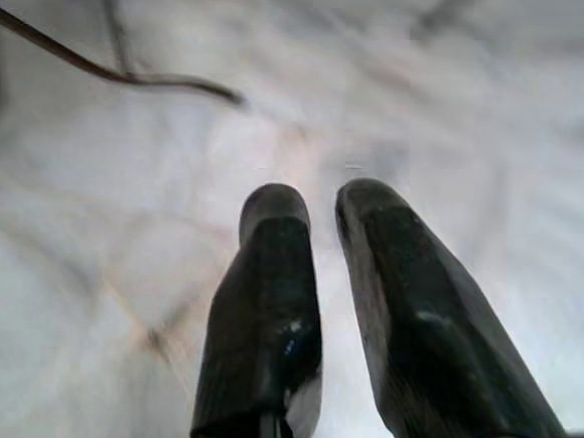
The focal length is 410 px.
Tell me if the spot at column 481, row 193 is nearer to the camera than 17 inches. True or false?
False

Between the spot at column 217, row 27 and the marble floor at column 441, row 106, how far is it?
Approximately 21.4 inches

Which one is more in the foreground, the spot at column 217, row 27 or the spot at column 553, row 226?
The spot at column 553, row 226

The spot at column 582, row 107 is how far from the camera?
Approximately 33.3 inches

